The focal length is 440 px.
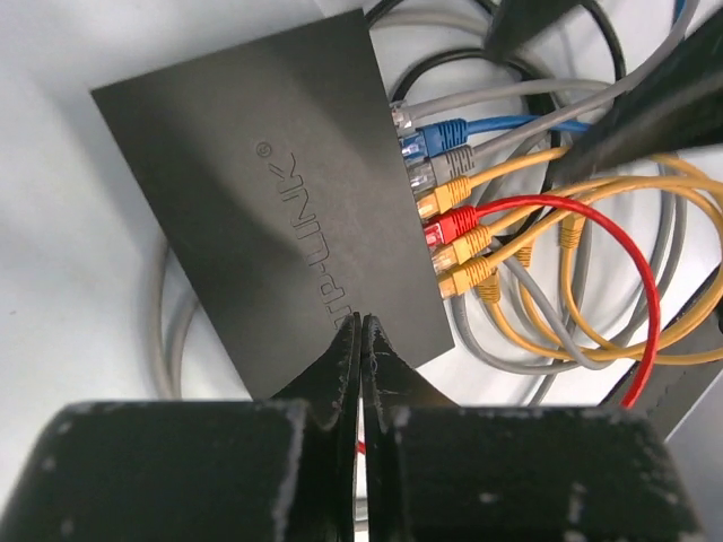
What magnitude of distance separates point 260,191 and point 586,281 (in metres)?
0.251

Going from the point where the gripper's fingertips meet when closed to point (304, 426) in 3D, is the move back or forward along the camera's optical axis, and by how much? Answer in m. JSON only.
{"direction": "back", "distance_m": 0.112}

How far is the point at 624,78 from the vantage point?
0.247m

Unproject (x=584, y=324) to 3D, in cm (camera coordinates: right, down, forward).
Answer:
(15.0, 3.4, 30.1)

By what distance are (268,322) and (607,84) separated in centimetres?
23.1

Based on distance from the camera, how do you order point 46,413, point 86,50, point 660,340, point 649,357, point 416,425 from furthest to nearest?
point 660,340, point 649,357, point 46,413, point 86,50, point 416,425

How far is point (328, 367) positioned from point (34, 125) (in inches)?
5.48

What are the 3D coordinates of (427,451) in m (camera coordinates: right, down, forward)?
(0.005, 0.013, 0.032)

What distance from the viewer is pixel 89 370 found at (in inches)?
7.17

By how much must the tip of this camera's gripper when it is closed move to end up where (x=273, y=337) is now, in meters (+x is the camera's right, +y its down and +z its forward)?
(-0.035, 0.007, 0.027)

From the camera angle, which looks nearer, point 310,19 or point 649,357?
point 310,19

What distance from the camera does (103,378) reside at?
18.5 cm

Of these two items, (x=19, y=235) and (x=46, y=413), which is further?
(x=46, y=413)

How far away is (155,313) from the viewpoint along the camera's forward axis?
18.5 centimetres

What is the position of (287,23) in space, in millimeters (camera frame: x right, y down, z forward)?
(-32, -102, 177)

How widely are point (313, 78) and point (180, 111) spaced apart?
4.7 cm

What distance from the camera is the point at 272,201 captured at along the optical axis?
16.2cm

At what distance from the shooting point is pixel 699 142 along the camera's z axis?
119 millimetres

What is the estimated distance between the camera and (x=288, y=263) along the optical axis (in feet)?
0.561

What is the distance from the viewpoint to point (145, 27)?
6.19 inches

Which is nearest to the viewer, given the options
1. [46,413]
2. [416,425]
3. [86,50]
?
[416,425]

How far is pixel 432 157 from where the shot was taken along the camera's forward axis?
7.66 inches

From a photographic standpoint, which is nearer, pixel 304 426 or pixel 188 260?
pixel 304 426

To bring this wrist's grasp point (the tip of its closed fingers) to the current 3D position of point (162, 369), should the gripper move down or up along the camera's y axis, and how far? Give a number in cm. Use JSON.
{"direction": "down", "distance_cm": 2.3}

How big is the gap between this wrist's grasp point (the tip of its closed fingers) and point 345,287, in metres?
0.037

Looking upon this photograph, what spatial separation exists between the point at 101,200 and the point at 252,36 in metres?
0.087

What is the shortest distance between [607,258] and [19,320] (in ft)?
1.114
